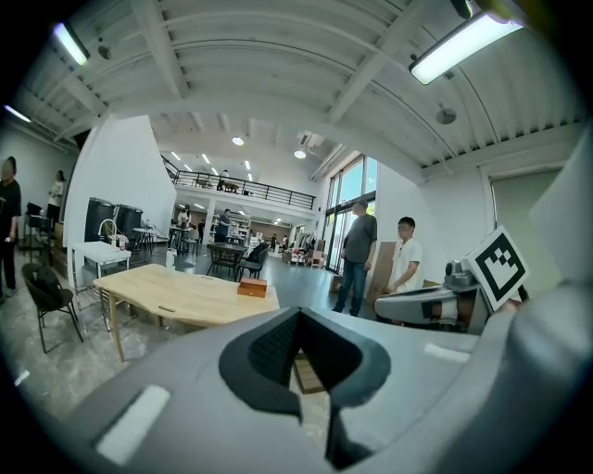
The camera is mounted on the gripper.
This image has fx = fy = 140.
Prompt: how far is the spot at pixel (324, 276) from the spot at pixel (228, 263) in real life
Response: 3.15 m

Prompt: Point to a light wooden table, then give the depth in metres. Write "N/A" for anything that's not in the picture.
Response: (175, 295), 0.72 m

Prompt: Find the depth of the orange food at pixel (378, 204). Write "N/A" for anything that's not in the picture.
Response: N/A

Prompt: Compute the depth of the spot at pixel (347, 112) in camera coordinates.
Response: 1.30 m

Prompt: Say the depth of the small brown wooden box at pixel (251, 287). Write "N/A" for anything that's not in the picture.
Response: 1.18 m

